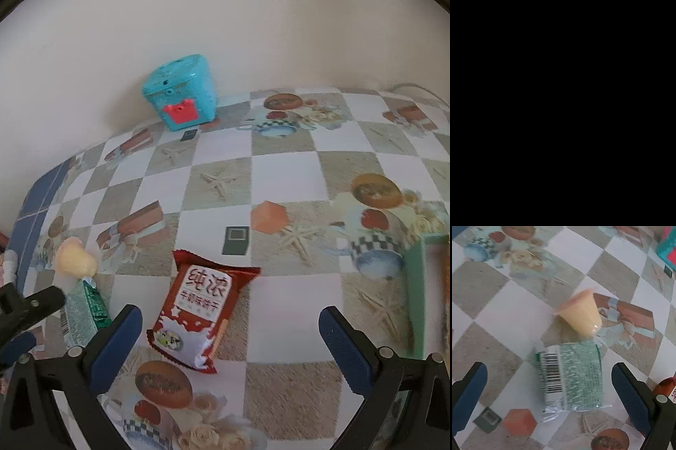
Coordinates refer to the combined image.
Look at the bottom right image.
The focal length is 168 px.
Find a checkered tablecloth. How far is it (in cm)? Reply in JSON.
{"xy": [495, 308], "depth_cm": 16.9}
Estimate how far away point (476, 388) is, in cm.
8.8
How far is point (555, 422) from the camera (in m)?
0.140
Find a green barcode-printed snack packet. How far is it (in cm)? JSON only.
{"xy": [572, 376], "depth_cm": 13.2}
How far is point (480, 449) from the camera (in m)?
0.118
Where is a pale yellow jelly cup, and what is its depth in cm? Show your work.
Pixel: (582, 314)
Edge pixels: (571, 327), (595, 301)
Span in the image = √((595 − 571)² + (327 − 301)²) = 35 px
Real span ≈ 3.3 cm
Depth = focal length × real span ÷ span in the image = 168 × 3.3 ÷ 35 = 15.8 cm
